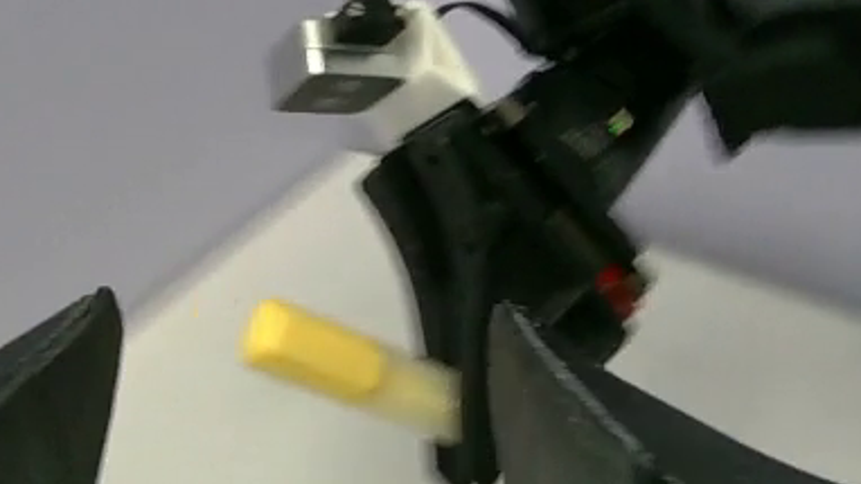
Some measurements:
* **fingertips to the yellow cap seen at (x=294, y=345) along approach axis (centimeters):** 5.9
* **gripper lateral delta to the yellow cap seen at (x=294, y=345) (centimeters):** 0.9 left
